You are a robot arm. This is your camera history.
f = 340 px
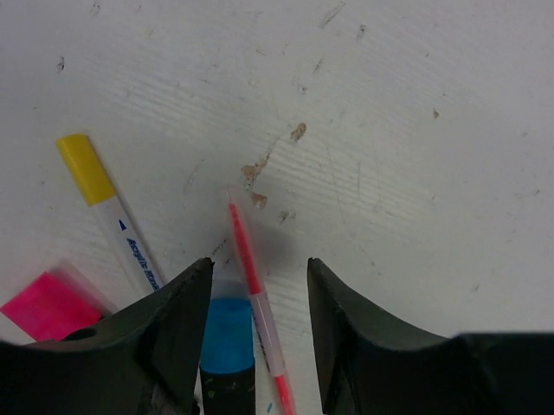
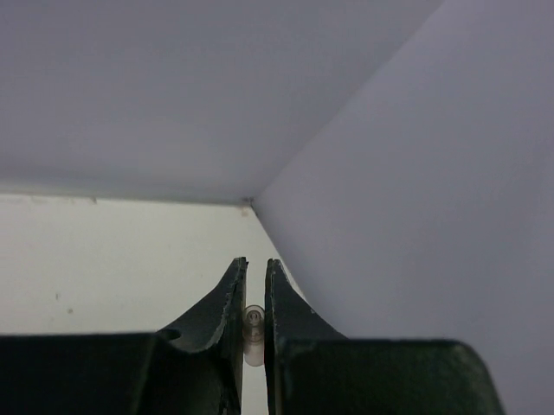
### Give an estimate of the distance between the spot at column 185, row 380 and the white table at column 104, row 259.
22.2in

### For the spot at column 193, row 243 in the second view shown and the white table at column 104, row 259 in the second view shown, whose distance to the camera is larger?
the spot at column 193, row 243 in the second view shown

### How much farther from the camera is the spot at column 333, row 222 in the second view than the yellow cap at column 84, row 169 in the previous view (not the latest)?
29.2in

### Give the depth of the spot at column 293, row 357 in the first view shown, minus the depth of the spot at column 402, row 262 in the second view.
-23.6in

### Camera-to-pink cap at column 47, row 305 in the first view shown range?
5.7in

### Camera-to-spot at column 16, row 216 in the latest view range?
19.2in

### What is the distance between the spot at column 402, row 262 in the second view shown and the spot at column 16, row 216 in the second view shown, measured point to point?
29.0in

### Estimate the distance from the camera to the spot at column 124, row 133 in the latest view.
22.6in

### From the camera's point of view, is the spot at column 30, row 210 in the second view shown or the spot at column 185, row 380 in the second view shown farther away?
the spot at column 30, row 210 in the second view shown

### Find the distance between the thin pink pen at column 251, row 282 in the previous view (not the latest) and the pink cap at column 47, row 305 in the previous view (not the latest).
3.5in

